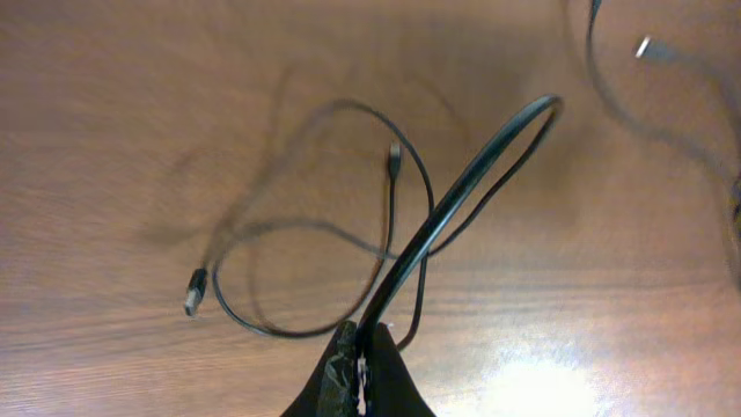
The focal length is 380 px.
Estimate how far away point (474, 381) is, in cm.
33.5
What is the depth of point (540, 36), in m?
0.367
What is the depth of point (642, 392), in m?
0.385
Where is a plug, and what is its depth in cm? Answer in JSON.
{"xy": [197, 285], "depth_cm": 27.7}
